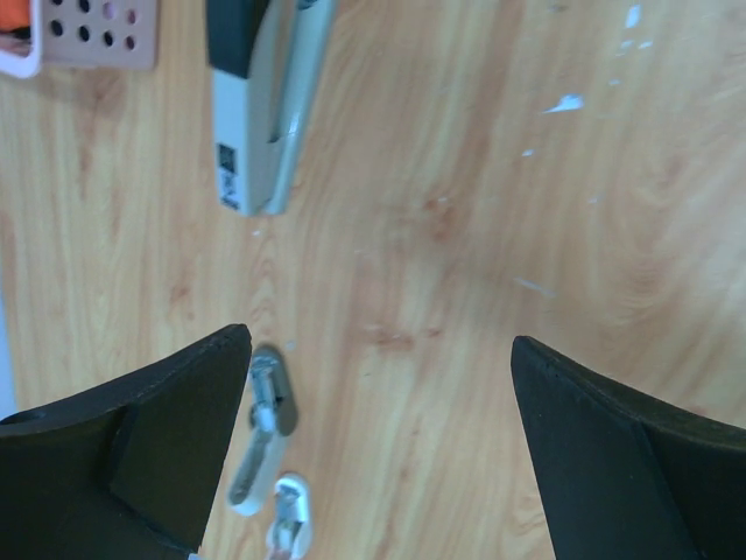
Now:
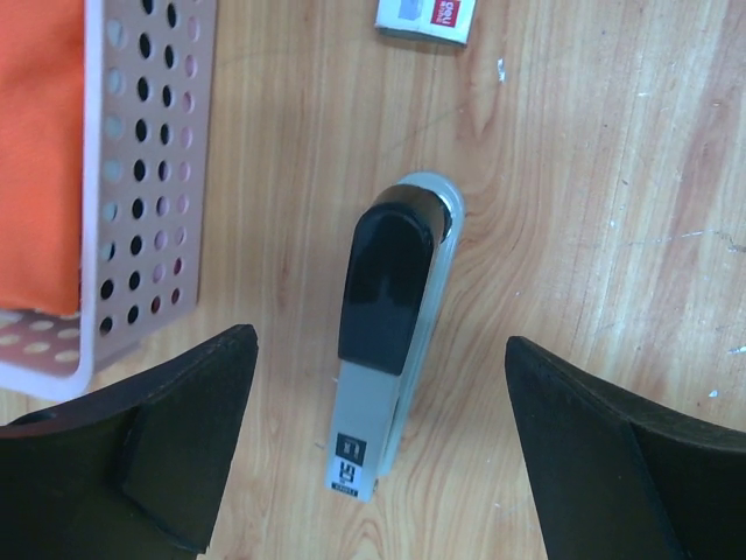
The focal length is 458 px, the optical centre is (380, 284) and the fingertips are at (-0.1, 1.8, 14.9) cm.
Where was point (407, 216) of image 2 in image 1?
out of view
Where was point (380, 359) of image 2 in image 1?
[231, 61]
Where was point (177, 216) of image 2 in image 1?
out of view
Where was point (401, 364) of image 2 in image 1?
[246, 64]
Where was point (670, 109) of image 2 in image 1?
out of view
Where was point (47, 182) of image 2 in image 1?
out of view
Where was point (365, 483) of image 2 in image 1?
[243, 195]
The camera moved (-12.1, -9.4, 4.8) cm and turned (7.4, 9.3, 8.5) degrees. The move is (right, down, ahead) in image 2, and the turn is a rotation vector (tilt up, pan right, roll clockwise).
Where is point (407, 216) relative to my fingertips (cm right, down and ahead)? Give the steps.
In image 1: out of view, so can't triangulate
Depth ≈ 14.5 cm
Right of the camera = (x - centre x) · depth / focal length = (407 - 380) · 14.5 / 458 = 0.9 cm
Down from the camera = (y - centre y) · depth / focal length = (216 - 284) · 14.5 / 458 = -2.2 cm
Offset = (right, down, depth) - fingertips = (0.9, -2.2, 14.5) - (-0.1, 1.8, 14.9) = (1.0, -4.0, -0.4) cm
Between the fingers? no
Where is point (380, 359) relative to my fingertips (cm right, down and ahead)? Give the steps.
In image 1: (231, 61)
Lens distortion: small
With the camera's turn undone = (231, 61) rotated by (-7.4, -9.3, -8.5) degrees = (125, 147)
Shift in x = 125 - 380 = -255 px
Pixels from centre = 125 - 380 = -255 px
Depth = (focal length · move right - pixels from centre · move ahead) / shift = (458 · (-12.1) - (-255) · 4.8) / (-255) = (-5541.8 - (-1224)) / (-255) = -4317.8 / (-255) = 16.9 cm
Right of the camera = (x - centre x) · depth / focal length = (380 - 380) · 16.9 / 458 = 0.0 cm
Down from the camera = (y - centre y) · depth / focal length = (359 - 284) · 16.9 / 458 = 2.8 cm
Offset = (right, down, depth) - fingertips = (0.0, 2.8, 16.9) - (-0.1, 1.8, 14.9) = (0.1, 1.0, 2.0) cm
Between the fingers? no
